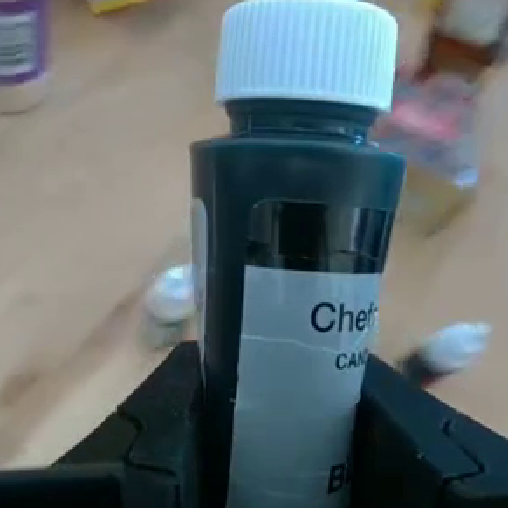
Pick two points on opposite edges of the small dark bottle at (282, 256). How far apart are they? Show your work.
Physical span ≈ 2.6 cm
Edge pixels: (194, 256), (384, 256)
Span in the image = 384 − 194 = 190 px
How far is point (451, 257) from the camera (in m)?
0.314
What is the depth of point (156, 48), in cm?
35.8
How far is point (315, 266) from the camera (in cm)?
7.2
